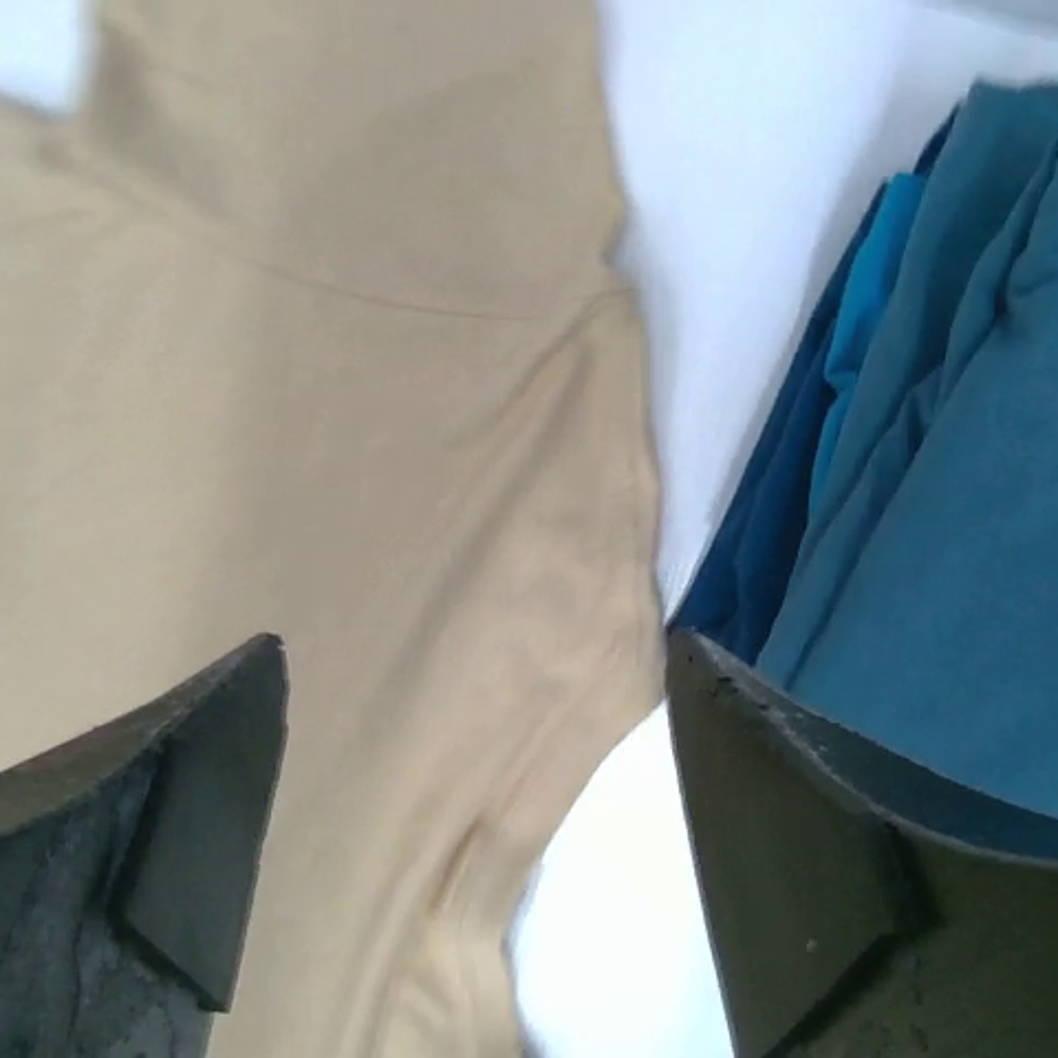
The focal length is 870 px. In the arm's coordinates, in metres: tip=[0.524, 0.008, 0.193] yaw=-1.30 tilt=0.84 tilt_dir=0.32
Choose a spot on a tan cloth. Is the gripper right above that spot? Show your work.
Tan cloth: at (219, 358)
Going straight down, the gripper lands at: (505, 575)
Error right in the image: about -0.106 m
Error up in the image: about 0.079 m
Image right, in the arm's axes = (cos(yaw), sin(yaw)) = (cos(-1.30), sin(-1.30)) = (0.267, -0.964)
Image up, in the arm's axes = (-sin(yaw), cos(yaw)) = (0.964, 0.267)
Move = error right * image right + error up * image up = -0.106 * (0.267, -0.964) + 0.079 * (0.964, 0.267) = (0.048, 0.123) m
New position = tip + move = (0.524, 0.008) + (0.048, 0.123) = (0.572, 0.131) m
Distance to move = sqrt(0.048^2 + 0.123^2) = 0.132 m
Lined up (within 0.02 m)? 0.132 >= 0.02, so no
